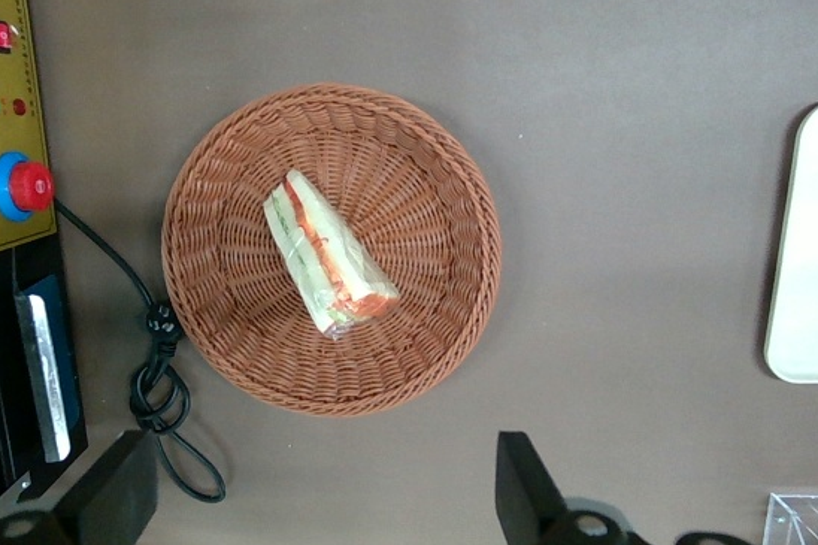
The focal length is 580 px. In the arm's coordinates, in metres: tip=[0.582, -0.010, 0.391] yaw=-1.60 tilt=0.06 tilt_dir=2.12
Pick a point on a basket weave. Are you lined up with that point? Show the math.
Basket weave: pixel (397, 176)
Where the gripper would land: (380, 230)
Offset right in the image: about 0.016 m
Offset up in the image: about 0.049 m
Image right, in the arm's axes = (cos(yaw), sin(yaw)) = (cos(-1.60), sin(-1.60)) = (-0.029, -1.000)
Image up, in the arm's axes = (-sin(yaw), cos(yaw)) = (1.000, -0.029)
Move = offset right * image right + offset up * image up = 0.016 * (-0.029, -1.000) + 0.049 * (1.000, -0.029) = (0.049, -0.017) m
New position = tip + move = (0.582, -0.010) + (0.049, -0.017) = (0.631, -0.027) m
Length of the move = sqrt(0.049^2 + (-0.017)^2) = 0.052 m
Lined up (within 0.02 m)? 0.052 >= 0.02, so no
